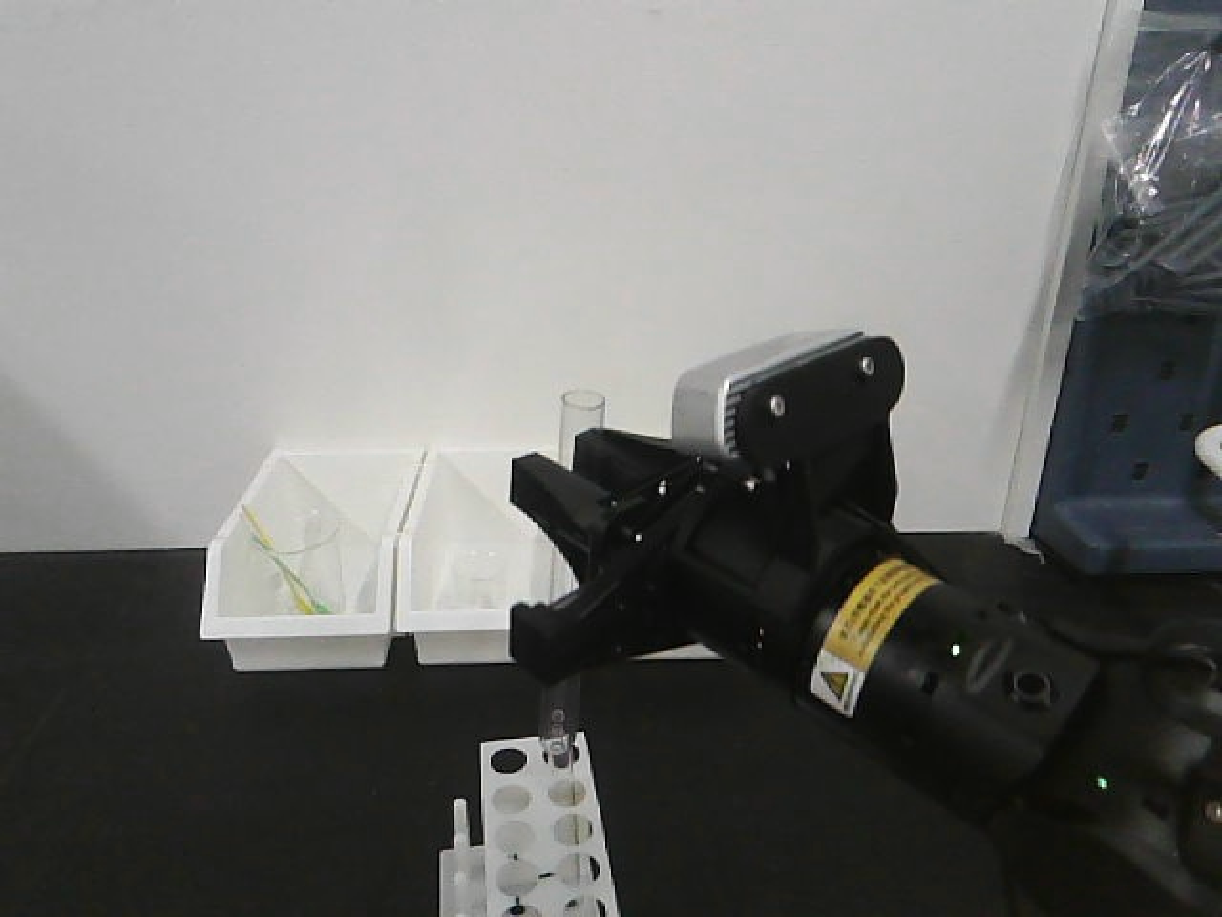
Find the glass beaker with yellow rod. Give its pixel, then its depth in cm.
(306, 547), 98.5 cm
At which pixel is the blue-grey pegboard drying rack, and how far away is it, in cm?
(1123, 491), 99.4 cm
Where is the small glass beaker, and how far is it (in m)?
(480, 574), 0.944 m
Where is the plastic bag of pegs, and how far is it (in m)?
(1158, 222), 0.817 m
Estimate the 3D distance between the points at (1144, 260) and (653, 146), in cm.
44.4
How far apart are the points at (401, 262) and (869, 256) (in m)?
0.450
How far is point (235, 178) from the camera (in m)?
0.868
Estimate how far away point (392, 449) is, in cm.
96.5
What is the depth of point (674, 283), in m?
0.914
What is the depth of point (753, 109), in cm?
85.3
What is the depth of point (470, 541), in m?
1.004
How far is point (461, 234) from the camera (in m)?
0.888
